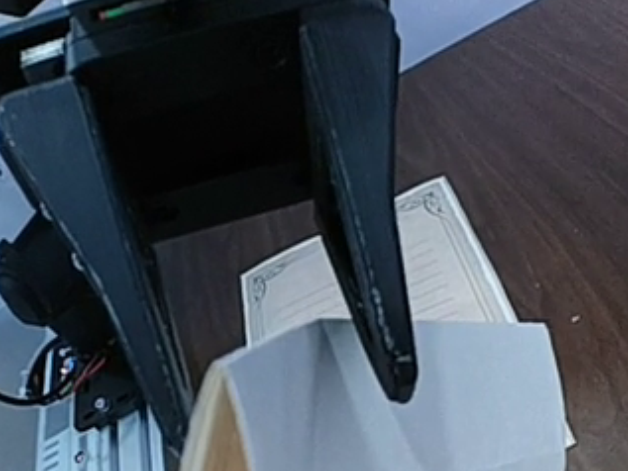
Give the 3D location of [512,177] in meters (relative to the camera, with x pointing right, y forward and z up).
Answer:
(0.148, 0.489, 0.044)

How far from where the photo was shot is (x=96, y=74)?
0.136 m

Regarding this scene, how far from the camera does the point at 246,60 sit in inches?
5.68

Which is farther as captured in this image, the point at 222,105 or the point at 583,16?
the point at 583,16

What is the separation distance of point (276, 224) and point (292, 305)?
10.6 centimetres

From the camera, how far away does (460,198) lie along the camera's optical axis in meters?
0.500

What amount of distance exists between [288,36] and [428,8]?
607mm

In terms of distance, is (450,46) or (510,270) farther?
(450,46)

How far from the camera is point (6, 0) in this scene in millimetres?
217

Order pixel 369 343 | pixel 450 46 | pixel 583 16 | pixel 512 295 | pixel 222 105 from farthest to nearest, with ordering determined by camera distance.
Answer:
pixel 450 46, pixel 583 16, pixel 512 295, pixel 222 105, pixel 369 343

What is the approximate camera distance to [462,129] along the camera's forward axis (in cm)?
55.7

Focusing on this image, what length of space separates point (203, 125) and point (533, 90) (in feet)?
1.482

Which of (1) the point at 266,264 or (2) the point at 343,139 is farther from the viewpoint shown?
(1) the point at 266,264

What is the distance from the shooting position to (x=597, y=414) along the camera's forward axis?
1.087ft

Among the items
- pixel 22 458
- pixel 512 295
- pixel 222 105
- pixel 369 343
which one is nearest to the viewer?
pixel 369 343

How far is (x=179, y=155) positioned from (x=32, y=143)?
47 mm

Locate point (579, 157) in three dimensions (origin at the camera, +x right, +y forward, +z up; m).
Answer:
(0.196, 0.471, 0.059)

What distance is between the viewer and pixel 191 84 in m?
0.145

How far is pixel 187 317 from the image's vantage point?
21.73 inches

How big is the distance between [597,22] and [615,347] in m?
0.359

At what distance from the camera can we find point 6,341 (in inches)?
26.18

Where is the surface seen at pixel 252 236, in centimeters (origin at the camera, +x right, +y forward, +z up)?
(-5.4, 59.0, -0.1)
